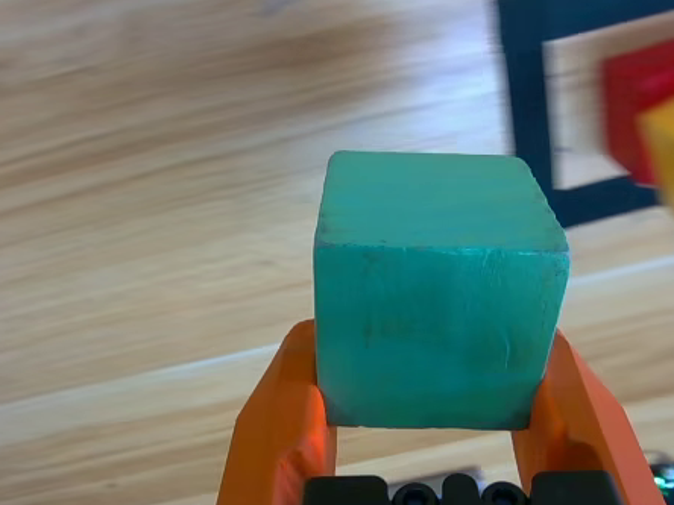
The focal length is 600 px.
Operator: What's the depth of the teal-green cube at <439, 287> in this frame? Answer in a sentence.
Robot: Relative to the camera, the teal-green cube at <439, 287> sits at a depth of 10.1 cm.
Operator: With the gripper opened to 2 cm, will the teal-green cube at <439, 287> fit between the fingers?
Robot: no
